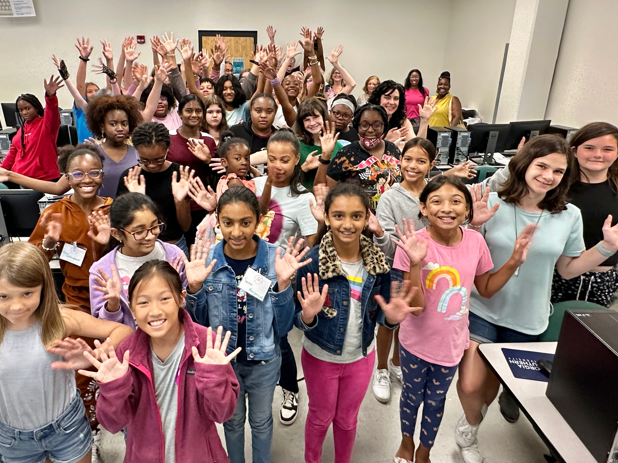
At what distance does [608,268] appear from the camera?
87.2 inches

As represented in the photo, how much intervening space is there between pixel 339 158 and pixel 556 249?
121 cm

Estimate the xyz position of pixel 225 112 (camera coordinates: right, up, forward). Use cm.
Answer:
(-69, 98, 335)

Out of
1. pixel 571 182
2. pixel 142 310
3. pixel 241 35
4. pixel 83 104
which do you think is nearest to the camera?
pixel 142 310

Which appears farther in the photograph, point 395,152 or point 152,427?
point 395,152

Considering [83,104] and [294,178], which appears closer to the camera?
[294,178]

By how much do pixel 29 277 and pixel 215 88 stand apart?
3.22 meters

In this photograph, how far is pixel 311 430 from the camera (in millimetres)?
1771

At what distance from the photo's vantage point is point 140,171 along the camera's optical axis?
2.28 meters

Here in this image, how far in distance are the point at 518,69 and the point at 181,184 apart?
17.8 ft

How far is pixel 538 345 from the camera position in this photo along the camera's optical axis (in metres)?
1.81

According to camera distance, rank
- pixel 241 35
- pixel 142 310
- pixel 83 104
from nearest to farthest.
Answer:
pixel 142 310
pixel 83 104
pixel 241 35

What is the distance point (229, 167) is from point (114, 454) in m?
1.65

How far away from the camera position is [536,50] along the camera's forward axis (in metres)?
5.53

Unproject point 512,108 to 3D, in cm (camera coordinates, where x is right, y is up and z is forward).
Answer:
(292, 177, 589)

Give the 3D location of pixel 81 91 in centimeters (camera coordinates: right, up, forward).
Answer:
(-229, 141, 413)

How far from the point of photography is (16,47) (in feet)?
25.0

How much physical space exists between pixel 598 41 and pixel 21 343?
6.27 metres

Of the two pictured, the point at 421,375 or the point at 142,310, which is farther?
the point at 421,375

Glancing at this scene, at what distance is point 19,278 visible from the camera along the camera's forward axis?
4.27ft

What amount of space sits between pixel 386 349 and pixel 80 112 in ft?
11.4

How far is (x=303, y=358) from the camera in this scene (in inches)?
69.8

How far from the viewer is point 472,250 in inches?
67.1
